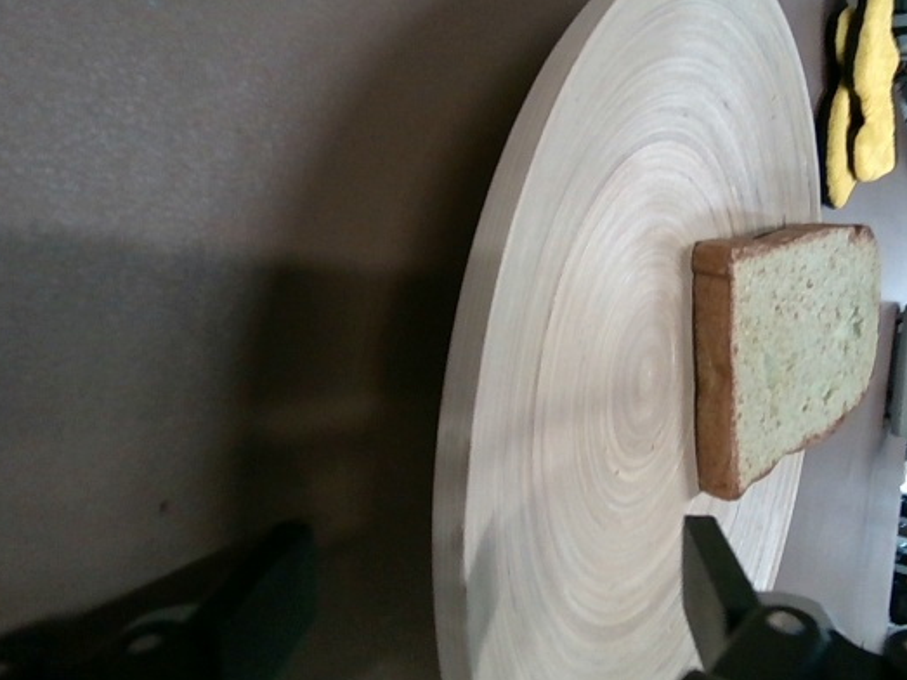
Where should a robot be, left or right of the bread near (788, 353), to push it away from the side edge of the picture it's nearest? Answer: right
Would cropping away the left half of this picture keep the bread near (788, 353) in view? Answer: yes
